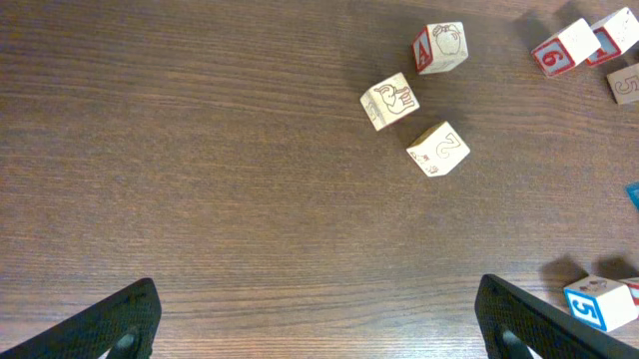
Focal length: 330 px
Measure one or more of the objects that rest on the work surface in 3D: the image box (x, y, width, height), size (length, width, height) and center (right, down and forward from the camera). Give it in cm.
- wooden toy block: [360, 73, 59, 58]; [3.3, 3.1, 3.1]; [5.3, -5.9, 26.0] cm
- wooden toy block: [406, 122, 64, 55]; [3.5, 3.4, 3.1]; [9.1, -2.3, 26.2] cm
- wooden toy block: [412, 22, 56, 53]; [3.5, 3.3, 3.1]; [9.7, -10.5, 26.8] cm
- wooden toy block: [532, 19, 69, 58]; [3.5, 3.2, 3.1]; [21.3, -11.4, 28.4] cm

